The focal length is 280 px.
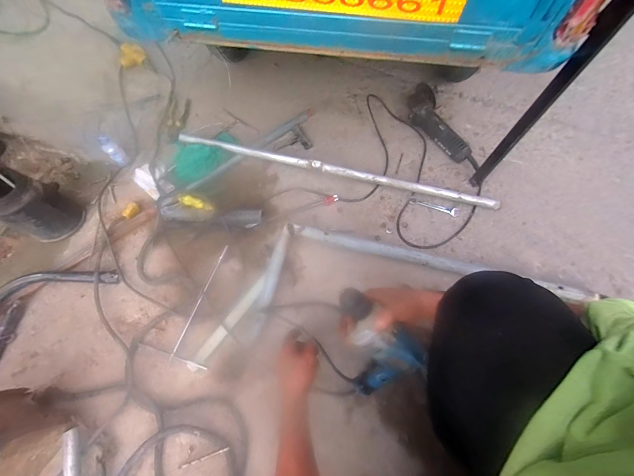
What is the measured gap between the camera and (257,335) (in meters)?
0.66

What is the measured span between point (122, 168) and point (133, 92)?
279 mm

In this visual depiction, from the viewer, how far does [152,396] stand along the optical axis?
23.87 inches

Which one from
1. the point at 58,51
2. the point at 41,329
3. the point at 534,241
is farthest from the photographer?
the point at 58,51

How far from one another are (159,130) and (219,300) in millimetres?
618

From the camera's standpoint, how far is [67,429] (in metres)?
0.57

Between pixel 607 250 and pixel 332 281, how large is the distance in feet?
2.54

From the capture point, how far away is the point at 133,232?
0.77 meters

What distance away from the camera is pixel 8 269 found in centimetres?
74.2

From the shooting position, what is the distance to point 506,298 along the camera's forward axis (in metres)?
0.33

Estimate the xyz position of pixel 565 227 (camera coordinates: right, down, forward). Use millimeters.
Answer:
(725, -32, 809)

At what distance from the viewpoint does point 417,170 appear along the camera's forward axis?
864 mm

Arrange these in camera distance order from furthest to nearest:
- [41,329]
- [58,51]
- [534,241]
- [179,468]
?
[58,51] > [534,241] > [41,329] > [179,468]

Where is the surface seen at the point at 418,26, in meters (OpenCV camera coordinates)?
(0.175, -0.365, 0.480)

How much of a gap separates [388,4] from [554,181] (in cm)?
79.2

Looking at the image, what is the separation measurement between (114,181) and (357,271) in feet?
2.53

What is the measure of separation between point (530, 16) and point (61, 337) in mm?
1151

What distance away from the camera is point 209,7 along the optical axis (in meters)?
0.50

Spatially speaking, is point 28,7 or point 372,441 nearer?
point 372,441

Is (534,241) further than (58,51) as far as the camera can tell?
No

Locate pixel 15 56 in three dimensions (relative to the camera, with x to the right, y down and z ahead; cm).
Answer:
(-98.0, -58.8, 90.2)

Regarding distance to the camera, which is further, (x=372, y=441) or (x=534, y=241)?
(x=534, y=241)

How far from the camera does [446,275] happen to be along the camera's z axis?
28.25 inches
